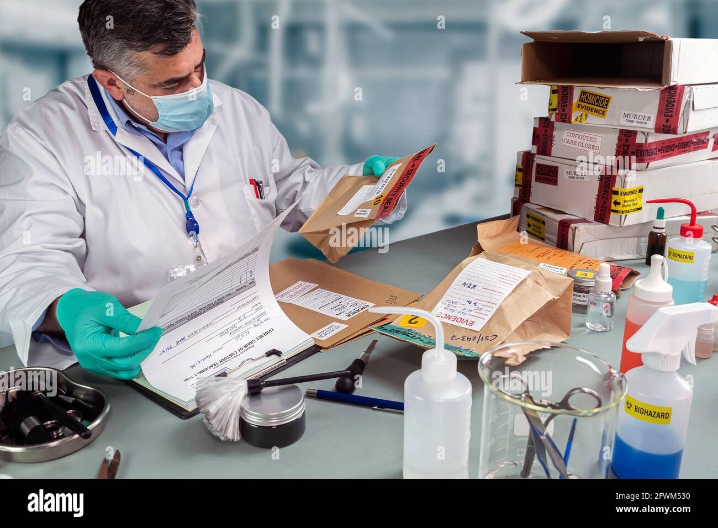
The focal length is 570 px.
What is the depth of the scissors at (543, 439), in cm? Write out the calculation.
Edges: (567, 392), (566, 478)
Real size across the line of sight ≈ 10.3 cm
Apparent size = sqrt((567 - 566)^2 + (478 - 392)^2) = 86 px
Depth = focal length * real size / apparent size = 570 * 10.3 / 86 = 68.3 cm
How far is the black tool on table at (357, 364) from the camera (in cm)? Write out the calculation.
Edges: (372, 340), (346, 393)
Real size across the line of sight ≈ 10.1 cm
Apparent size = sqrt((372 - 346)^2 + (393 - 340)^2) = 59 px
Depth = focal length * real size / apparent size = 570 * 10.1 / 59 = 97.6 cm
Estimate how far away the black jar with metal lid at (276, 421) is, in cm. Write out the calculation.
Edges: (240, 416), (305, 416)
Real size across the line of sight ≈ 9.3 cm
Apparent size = 305 - 240 = 65 px
Depth = focal length * real size / apparent size = 570 * 9.3 / 65 = 81.6 cm
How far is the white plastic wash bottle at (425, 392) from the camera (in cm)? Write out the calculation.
Edges: (412, 307), (446, 479)
Real size across the line of sight ≈ 21.1 cm
Apparent size = sqrt((446 - 412)^2 + (479 - 307)^2) = 175 px
Depth = focal length * real size / apparent size = 570 * 21.1 / 175 = 68.7 cm
